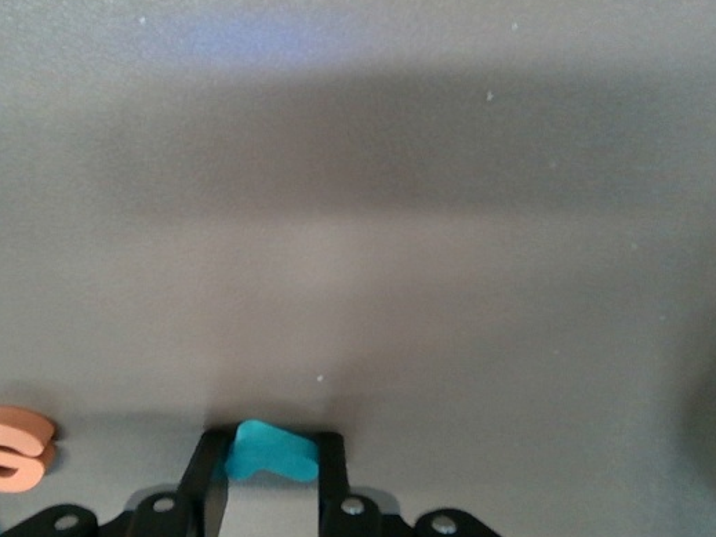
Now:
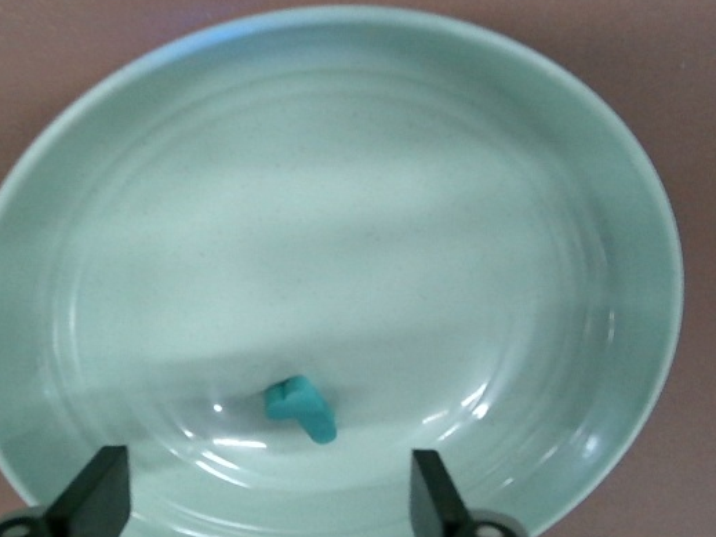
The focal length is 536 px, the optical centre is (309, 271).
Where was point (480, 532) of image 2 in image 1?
on the gripper
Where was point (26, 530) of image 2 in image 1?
on the gripper
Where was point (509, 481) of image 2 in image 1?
out of view
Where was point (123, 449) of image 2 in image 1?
on the gripper
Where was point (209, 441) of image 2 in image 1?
out of view
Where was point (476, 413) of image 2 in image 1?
out of view
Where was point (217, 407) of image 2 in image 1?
out of view
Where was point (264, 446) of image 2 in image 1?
out of view
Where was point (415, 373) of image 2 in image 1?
out of view
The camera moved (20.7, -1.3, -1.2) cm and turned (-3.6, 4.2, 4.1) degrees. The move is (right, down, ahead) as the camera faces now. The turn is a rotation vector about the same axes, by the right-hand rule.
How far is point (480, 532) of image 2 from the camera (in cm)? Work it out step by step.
In image 1: it moves with the camera, so can't triangulate
Depth ≈ 10.7 cm
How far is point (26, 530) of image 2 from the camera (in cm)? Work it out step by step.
In image 1: it moves with the camera, so can't triangulate
Depth ≈ 10.8 cm
